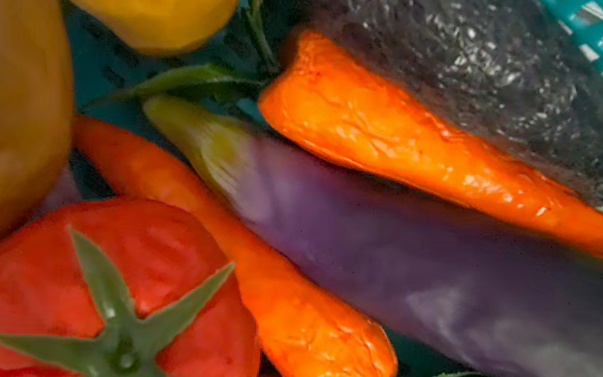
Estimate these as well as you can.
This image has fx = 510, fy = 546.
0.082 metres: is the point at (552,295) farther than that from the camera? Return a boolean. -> true
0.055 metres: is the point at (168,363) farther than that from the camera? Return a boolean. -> true
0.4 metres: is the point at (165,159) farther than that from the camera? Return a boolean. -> false
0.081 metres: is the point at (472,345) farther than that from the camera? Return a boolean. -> true
